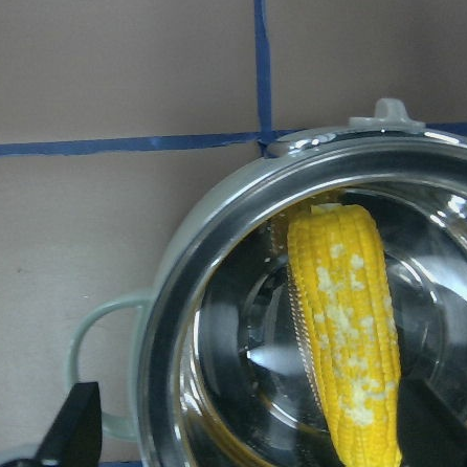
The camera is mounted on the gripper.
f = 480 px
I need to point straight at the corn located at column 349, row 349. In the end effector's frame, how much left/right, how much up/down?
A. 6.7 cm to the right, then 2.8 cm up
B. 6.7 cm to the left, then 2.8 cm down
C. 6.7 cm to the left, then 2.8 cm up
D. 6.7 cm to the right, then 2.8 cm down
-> D.
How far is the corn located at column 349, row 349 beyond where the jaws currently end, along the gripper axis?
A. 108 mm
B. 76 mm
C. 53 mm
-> A.
